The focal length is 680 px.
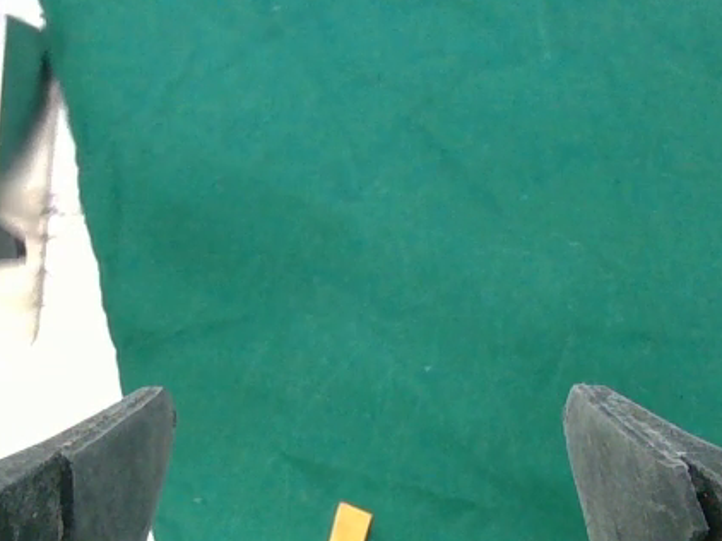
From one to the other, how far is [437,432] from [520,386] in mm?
45

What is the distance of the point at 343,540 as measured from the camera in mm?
323

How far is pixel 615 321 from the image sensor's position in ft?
0.910

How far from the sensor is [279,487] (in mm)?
345

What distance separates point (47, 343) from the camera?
444 mm

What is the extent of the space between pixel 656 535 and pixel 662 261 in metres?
0.198

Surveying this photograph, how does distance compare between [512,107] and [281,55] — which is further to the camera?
[281,55]

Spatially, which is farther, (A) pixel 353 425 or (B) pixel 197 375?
(B) pixel 197 375

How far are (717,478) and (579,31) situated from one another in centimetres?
25.9

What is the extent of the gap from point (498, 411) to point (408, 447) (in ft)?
0.158

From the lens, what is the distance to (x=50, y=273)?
44.9cm

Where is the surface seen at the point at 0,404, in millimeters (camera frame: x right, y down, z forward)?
(-243, 91, 460)

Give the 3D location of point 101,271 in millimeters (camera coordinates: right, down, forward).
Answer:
(-158, 1, 421)

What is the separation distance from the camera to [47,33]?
1.517ft

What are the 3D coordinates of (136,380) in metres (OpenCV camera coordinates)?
(-0.132, 0.065, 0.398)

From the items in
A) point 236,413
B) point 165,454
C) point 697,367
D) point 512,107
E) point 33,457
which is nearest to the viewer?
point 33,457

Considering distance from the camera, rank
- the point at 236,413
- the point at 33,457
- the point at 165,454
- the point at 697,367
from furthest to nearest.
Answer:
the point at 236,413, the point at 697,367, the point at 165,454, the point at 33,457

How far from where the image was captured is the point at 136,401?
0.132 meters

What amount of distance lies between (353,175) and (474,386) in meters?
0.123

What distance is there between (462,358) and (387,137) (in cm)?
11.6

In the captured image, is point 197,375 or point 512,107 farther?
point 197,375

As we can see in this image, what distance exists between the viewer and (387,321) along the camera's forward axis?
32.7 cm

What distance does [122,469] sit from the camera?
12.1 cm
